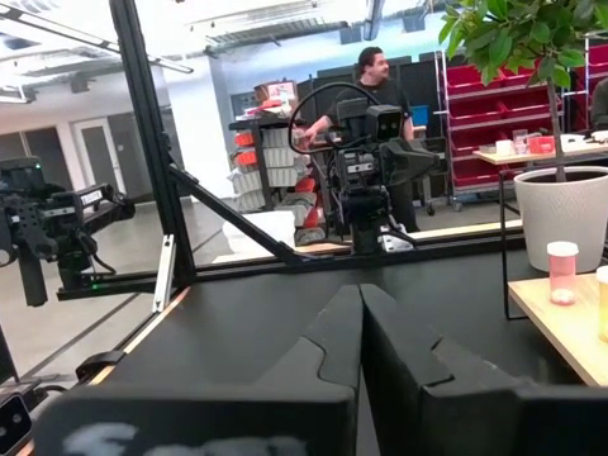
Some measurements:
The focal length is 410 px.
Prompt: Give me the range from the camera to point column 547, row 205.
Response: ~0.55 metres

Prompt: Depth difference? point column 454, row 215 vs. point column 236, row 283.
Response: ~3.09 metres

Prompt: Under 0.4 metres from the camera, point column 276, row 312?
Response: no

